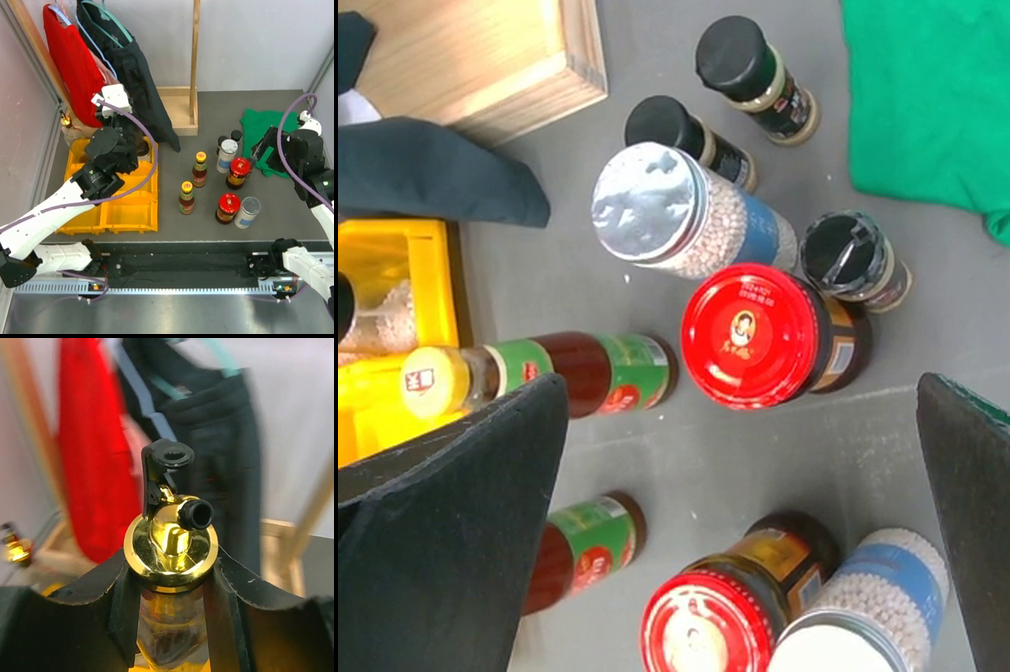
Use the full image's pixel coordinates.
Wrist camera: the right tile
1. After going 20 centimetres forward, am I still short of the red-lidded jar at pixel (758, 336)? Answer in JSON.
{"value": false}
